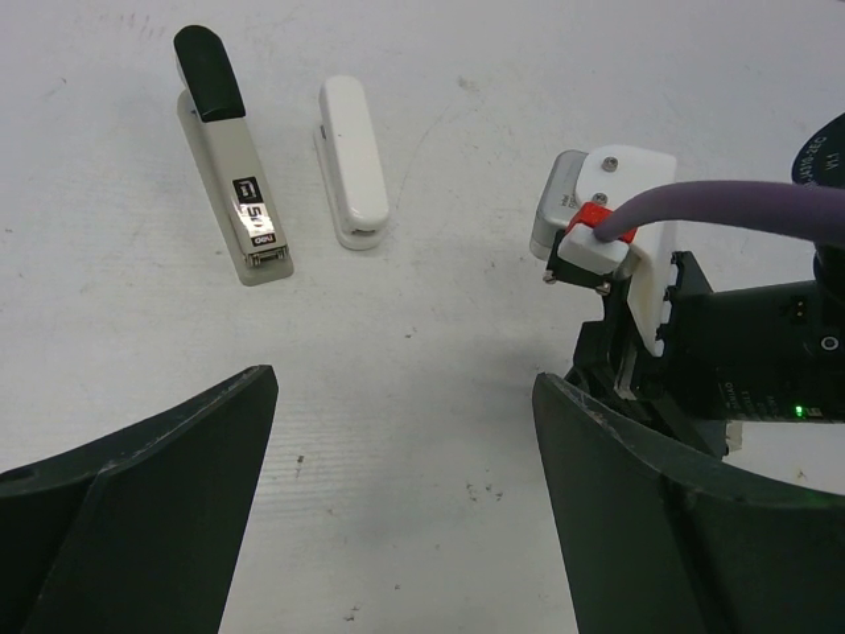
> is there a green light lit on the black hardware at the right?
yes, a small one
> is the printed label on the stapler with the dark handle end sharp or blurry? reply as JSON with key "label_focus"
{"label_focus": "slightly blurry"}
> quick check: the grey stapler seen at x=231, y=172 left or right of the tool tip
left
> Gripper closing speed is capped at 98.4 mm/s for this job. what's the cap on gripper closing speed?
The closing speed is capped at 98.4 mm/s.
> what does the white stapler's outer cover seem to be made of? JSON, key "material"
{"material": "plastic"}
